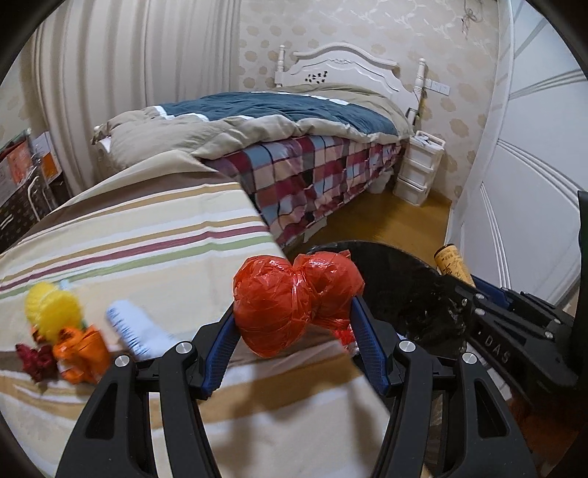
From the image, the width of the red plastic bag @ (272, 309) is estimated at 3.6 centimetres.
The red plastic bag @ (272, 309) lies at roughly 9.1 centimetres from the camera.
